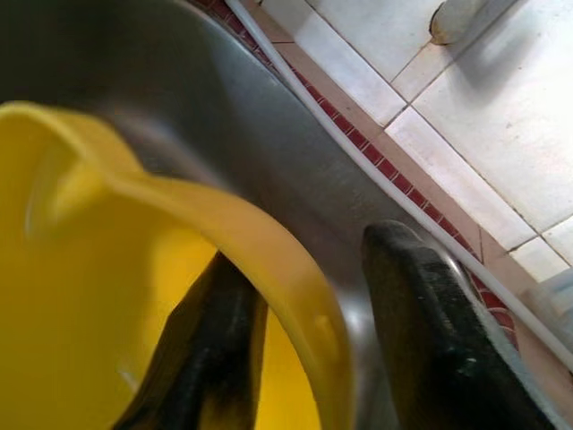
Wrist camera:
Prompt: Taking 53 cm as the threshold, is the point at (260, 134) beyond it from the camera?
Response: No.

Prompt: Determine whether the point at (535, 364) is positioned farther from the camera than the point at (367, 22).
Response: No.

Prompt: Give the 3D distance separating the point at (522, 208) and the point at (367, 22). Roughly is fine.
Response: Roughly 25 cm.

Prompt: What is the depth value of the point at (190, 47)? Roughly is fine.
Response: Roughly 32 cm.

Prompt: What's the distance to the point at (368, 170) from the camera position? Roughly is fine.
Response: Roughly 31 cm.

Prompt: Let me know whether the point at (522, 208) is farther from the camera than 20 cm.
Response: Yes.

